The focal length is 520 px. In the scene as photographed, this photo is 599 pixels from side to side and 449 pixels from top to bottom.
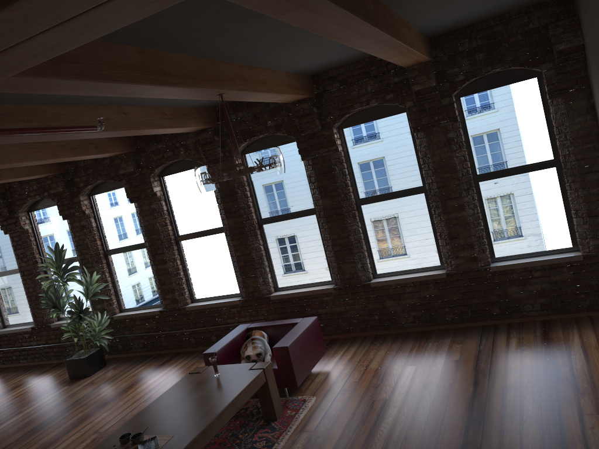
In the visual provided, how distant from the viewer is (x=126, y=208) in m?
8.20

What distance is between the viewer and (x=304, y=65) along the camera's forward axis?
5631 millimetres

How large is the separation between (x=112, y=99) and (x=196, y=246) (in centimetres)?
327

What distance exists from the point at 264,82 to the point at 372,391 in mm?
3265

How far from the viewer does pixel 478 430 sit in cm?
406

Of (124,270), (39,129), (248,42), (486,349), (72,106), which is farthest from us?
(124,270)

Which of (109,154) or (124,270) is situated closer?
(109,154)

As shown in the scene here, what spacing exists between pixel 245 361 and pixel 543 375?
2.93 meters

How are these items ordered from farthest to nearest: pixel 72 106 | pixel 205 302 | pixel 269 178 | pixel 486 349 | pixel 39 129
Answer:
pixel 205 302 → pixel 269 178 → pixel 486 349 → pixel 72 106 → pixel 39 129

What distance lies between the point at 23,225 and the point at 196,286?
346 centimetres

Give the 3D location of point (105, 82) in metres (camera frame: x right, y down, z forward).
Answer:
(-1.19, -0.73, 3.17)

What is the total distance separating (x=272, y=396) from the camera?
4.98 metres

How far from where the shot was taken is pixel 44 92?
3.05 meters

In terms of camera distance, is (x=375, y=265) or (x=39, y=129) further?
(x=375, y=265)

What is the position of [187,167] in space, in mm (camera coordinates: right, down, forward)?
(-1641, -485, 7591)

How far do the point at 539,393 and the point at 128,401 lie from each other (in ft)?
15.5

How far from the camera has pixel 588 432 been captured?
3.71 meters

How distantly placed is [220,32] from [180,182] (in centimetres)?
435

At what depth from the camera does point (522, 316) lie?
594 cm

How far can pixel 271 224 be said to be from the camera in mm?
7216

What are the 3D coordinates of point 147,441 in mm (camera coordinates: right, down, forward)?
(-1176, 1857, 3998)

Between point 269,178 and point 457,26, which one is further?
point 269,178

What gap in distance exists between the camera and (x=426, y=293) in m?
6.34
